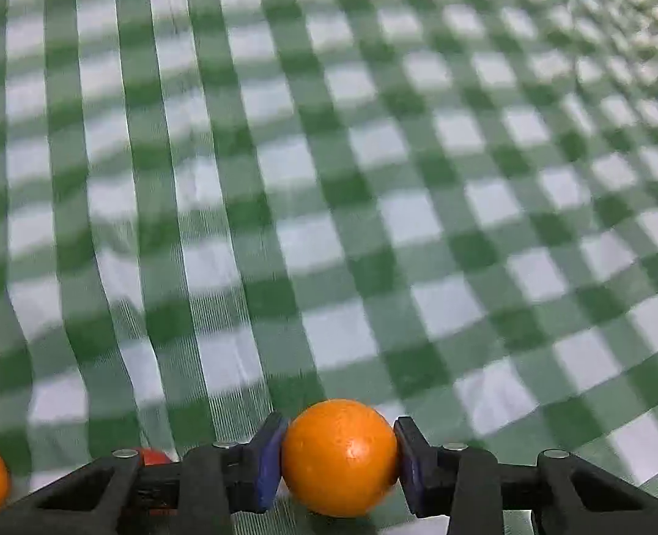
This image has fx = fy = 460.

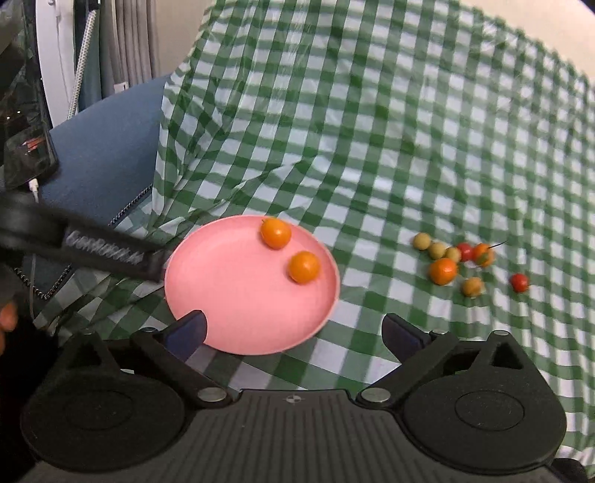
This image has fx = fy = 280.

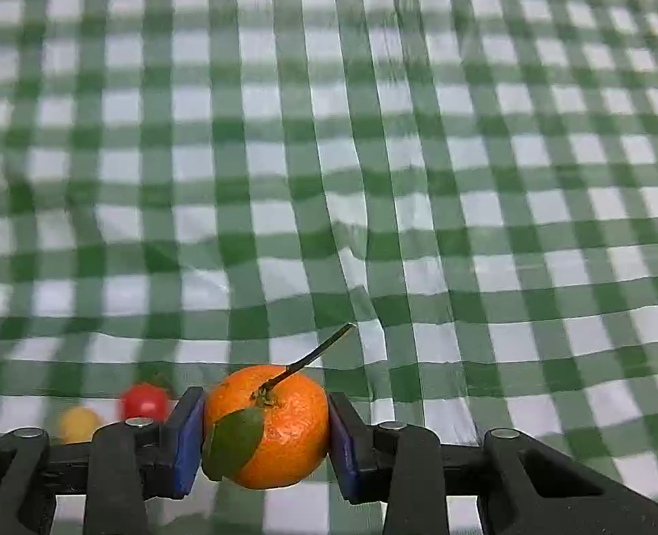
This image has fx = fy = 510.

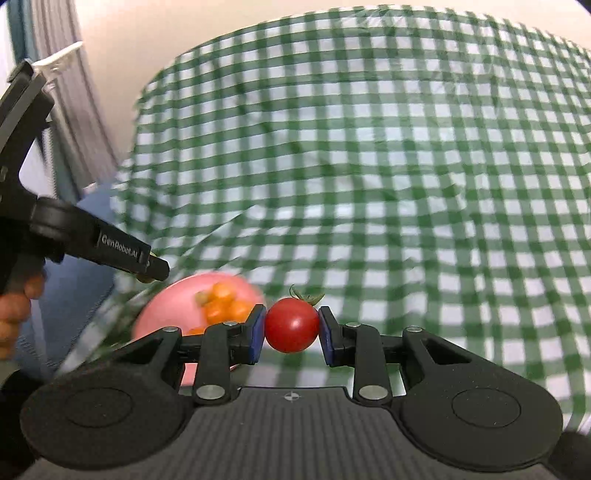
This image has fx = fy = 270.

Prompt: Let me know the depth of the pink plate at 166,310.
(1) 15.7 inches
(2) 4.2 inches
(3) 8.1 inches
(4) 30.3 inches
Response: 1

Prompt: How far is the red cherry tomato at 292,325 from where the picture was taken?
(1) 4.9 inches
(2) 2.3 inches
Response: 1

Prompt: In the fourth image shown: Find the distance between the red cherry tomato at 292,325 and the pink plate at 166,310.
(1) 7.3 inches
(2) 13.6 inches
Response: 2

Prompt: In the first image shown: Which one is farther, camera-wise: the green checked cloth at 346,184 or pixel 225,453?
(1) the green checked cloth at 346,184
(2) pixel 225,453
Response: 1

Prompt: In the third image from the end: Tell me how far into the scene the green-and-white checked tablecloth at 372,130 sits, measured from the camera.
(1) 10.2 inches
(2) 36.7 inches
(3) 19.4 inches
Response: 3

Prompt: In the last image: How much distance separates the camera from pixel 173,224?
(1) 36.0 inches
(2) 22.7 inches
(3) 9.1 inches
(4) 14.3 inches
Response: 2

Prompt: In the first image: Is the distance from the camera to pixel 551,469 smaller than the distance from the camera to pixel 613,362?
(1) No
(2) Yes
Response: 2

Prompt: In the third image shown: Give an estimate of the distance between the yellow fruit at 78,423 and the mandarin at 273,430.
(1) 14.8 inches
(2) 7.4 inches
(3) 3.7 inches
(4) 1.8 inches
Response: 2

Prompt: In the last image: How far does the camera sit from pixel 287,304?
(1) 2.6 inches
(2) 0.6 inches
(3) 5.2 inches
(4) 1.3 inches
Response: 3

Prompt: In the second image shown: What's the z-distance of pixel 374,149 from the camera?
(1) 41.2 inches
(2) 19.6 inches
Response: 2

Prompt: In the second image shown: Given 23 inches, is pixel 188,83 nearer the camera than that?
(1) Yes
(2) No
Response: 1

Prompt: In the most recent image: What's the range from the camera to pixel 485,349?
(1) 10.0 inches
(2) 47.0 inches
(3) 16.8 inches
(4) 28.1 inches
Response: 1

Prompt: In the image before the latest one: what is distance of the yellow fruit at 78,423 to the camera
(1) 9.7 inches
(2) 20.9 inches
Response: 1

